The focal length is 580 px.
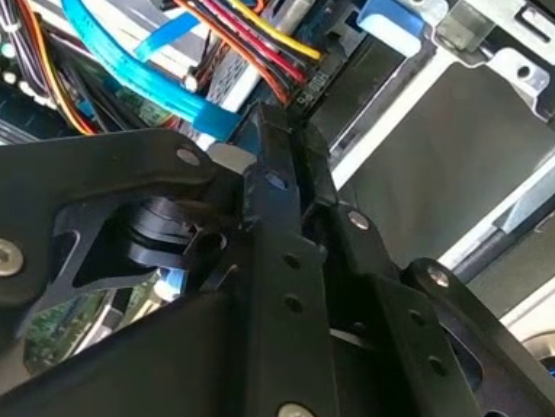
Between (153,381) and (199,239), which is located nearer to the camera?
(153,381)

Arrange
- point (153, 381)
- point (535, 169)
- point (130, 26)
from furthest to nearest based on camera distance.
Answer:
point (130, 26)
point (535, 169)
point (153, 381)

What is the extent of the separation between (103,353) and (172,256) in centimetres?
4.2

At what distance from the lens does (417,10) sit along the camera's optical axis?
0.142 m

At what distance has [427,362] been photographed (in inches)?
3.52

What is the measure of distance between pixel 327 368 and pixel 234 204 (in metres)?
0.049

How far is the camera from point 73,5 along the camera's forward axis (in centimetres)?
15.6

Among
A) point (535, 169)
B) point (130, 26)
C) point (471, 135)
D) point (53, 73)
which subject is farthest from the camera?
point (130, 26)

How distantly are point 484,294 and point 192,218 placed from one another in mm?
105

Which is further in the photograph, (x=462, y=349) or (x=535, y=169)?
(x=535, y=169)

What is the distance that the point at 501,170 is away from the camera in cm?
18.1

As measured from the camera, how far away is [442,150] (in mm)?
245

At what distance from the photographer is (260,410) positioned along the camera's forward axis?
0.066 meters

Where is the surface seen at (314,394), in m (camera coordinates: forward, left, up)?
(0.073, -0.004, -0.023)

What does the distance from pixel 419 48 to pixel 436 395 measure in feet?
0.298

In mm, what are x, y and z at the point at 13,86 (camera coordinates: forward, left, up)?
(296, 141, 65)

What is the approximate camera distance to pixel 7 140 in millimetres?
312

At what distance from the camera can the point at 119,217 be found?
0.108m

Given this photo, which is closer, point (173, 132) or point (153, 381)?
point (153, 381)

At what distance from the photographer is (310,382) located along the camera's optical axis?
0.074 metres

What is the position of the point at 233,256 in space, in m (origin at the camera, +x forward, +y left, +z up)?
(0.099, 0.008, -0.008)

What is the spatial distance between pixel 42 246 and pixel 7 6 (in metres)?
0.186

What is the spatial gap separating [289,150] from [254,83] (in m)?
0.039
